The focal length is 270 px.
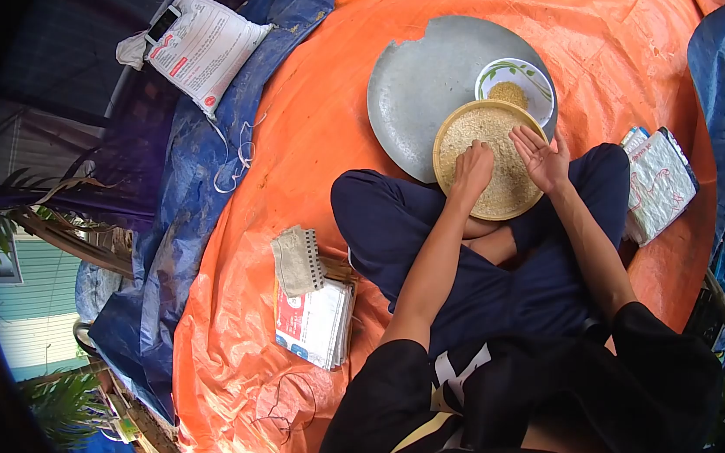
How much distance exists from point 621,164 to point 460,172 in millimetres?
369

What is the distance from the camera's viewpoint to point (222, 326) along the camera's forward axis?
0.891 metres

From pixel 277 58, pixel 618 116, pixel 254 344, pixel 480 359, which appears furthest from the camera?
pixel 254 344

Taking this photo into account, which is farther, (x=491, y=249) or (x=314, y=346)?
(x=314, y=346)

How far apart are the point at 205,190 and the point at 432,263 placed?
0.850 meters

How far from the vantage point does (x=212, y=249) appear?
86.6 centimetres

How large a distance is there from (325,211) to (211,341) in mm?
769

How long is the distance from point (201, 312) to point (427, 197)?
90.7cm

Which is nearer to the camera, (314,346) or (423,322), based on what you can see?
(423,322)

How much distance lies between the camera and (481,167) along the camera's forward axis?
45.4 centimetres

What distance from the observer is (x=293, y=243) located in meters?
0.704

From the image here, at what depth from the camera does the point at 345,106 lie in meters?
0.709

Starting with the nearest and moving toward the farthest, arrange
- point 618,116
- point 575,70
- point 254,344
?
point 618,116 → point 575,70 → point 254,344

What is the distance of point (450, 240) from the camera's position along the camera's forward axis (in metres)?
0.432

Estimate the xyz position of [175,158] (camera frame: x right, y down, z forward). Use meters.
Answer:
(-0.772, -0.255, 0.871)

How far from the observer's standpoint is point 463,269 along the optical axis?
0.455 m

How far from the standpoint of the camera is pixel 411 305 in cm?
37.7

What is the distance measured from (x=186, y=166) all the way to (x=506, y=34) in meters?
1.182

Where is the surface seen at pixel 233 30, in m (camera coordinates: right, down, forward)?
(-0.486, -0.674, 0.675)

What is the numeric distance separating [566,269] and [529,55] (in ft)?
1.771

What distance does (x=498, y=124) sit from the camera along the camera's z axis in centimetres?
51.1

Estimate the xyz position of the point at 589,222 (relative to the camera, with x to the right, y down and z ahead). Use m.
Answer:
(0.394, 0.000, 0.343)

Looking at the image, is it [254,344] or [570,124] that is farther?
[254,344]
